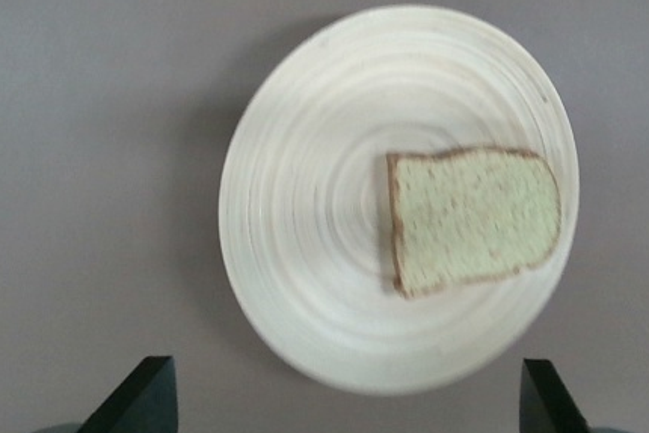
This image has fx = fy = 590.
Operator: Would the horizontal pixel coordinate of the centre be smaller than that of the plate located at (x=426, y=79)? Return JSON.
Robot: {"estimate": "yes"}
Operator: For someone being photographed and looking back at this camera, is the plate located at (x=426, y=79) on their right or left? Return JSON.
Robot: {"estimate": "left"}
